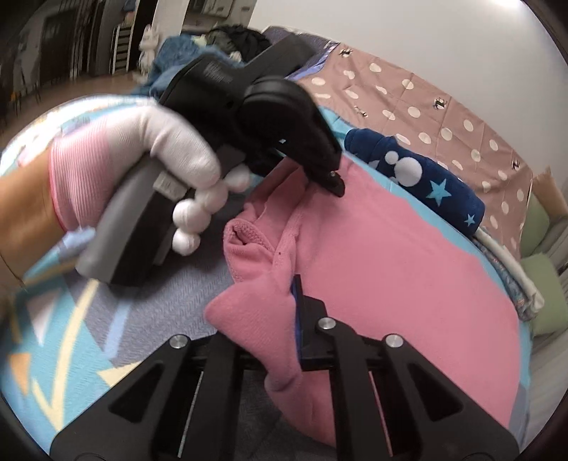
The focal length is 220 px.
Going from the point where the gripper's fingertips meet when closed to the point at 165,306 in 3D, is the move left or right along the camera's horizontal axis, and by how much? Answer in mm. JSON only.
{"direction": "left", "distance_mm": 70}

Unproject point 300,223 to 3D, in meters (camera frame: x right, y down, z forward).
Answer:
(0.012, -0.001, 0.163)

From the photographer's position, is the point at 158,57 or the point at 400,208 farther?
the point at 158,57

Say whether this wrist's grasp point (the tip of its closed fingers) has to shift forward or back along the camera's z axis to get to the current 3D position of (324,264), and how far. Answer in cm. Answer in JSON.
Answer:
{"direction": "forward", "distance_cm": 2.5}

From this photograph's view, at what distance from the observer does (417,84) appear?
2.717ft

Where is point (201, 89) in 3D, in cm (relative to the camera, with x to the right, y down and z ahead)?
(-3.7, -6.1, 7.9)

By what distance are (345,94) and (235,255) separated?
98.1 cm

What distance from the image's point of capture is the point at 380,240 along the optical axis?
0.19 m

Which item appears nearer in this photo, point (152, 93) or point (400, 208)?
point (400, 208)

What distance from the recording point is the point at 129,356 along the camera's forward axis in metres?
0.08

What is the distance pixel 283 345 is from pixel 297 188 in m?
0.13

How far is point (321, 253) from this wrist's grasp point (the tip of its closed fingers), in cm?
4.4

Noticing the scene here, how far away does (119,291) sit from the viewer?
0.337ft

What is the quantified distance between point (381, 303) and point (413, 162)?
354mm

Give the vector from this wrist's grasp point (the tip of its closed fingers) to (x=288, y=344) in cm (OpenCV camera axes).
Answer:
(0.1, 0.8, -5.6)

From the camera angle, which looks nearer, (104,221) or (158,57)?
(104,221)

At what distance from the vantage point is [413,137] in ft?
2.49

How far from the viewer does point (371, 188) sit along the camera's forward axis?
10.15 inches

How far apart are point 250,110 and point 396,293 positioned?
16.7cm

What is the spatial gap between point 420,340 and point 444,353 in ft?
0.11

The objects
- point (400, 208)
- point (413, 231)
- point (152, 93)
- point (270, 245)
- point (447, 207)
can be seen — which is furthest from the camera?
point (152, 93)

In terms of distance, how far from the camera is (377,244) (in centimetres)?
18.9

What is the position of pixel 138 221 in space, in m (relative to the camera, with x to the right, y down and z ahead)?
(-0.072, -0.002, 0.091)

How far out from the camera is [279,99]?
0.09 metres

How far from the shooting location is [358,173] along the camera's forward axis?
26.4 centimetres

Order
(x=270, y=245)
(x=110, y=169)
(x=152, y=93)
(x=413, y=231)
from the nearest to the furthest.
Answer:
(x=110, y=169), (x=270, y=245), (x=413, y=231), (x=152, y=93)

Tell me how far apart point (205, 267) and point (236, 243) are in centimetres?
2.6
